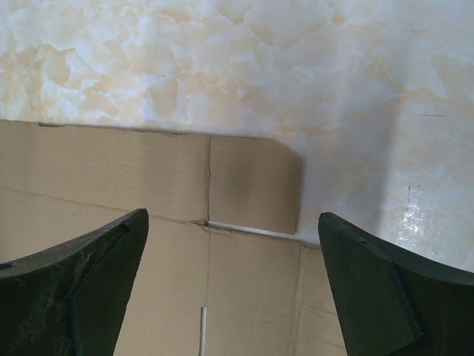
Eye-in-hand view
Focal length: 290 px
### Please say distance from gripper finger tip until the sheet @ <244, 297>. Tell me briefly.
Roughly 73 mm.

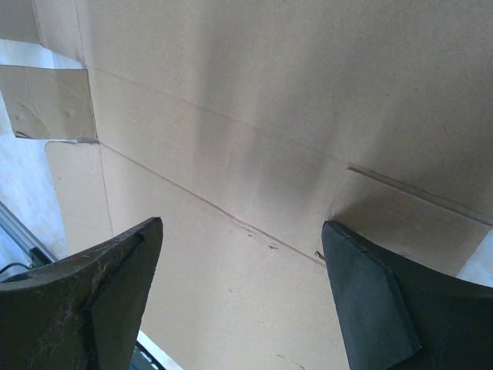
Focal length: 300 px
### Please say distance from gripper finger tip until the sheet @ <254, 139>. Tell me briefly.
Roughly 47 mm.

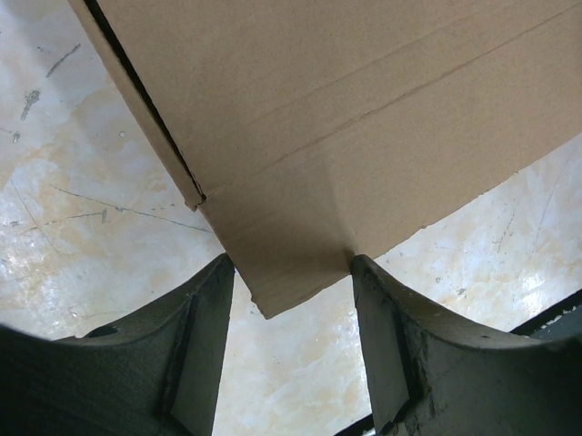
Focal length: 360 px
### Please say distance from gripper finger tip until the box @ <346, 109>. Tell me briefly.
Roughly 65 mm.

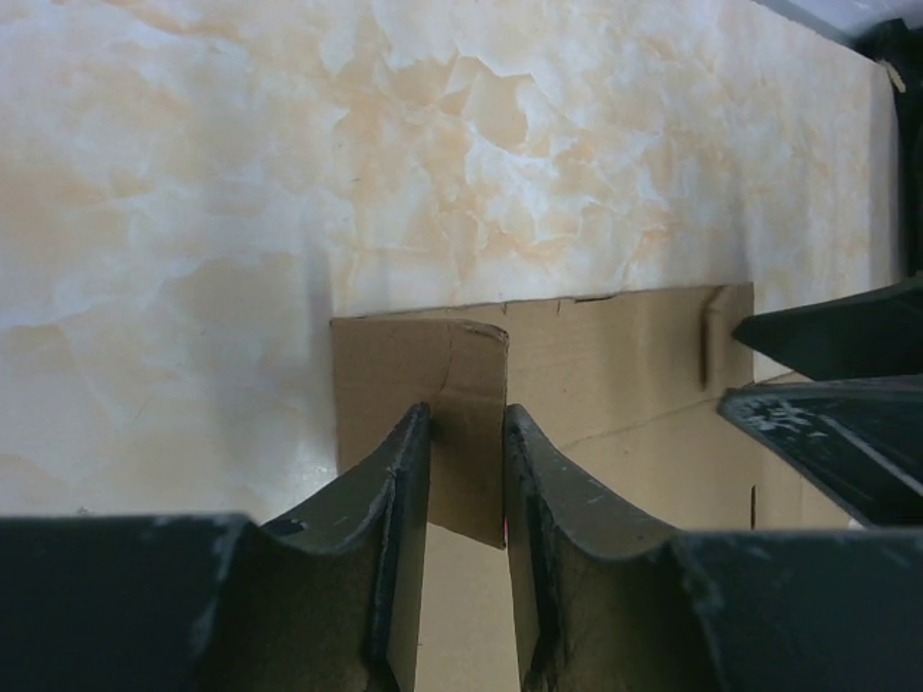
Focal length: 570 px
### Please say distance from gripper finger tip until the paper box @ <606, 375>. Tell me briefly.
Roughly 109 mm.

